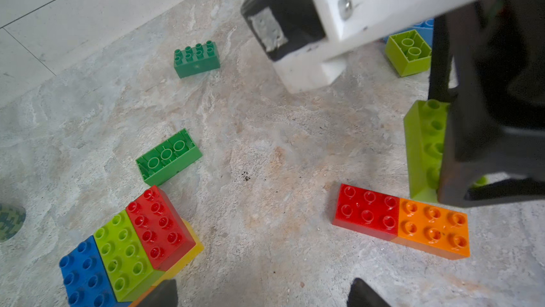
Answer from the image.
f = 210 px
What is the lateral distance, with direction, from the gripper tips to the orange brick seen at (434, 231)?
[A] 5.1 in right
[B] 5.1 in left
[A] 5.1 in right
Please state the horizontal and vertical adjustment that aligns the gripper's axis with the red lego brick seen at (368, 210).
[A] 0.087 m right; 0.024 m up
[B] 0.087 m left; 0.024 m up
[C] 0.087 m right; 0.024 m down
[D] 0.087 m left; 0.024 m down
[C] 0.087 m right; 0.024 m down
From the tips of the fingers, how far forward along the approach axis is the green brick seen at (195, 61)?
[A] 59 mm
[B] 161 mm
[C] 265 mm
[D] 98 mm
[C] 265 mm
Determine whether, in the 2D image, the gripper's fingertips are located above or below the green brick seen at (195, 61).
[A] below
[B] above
[A] below
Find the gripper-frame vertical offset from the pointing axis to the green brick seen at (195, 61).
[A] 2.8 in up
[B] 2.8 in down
[A] 2.8 in up
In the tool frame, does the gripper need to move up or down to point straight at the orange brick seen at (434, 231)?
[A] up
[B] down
[B] down
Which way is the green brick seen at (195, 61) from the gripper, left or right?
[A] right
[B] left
[B] left
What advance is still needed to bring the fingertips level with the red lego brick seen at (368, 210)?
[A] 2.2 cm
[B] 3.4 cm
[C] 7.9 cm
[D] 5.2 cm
[C] 7.9 cm
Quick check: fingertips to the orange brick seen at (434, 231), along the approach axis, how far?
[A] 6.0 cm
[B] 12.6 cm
[A] 6.0 cm
